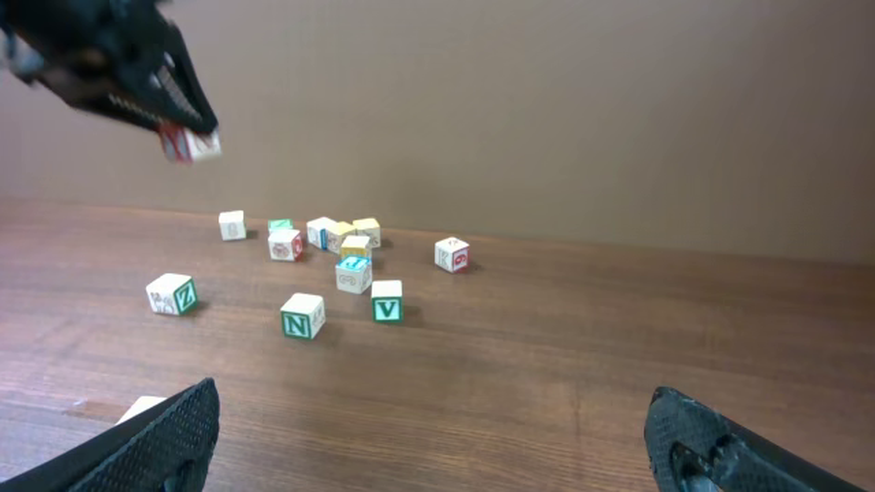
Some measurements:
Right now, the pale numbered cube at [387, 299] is 34.1cm from the gripper tips.
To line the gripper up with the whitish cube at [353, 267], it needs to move 8.9cm to the left.
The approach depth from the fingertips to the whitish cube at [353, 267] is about 35.7cm.
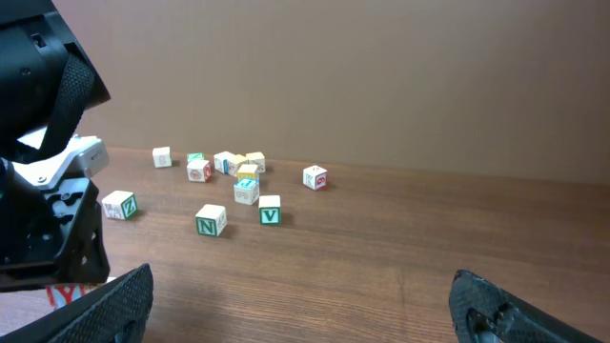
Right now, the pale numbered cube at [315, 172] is 43.8cm from the gripper tips.
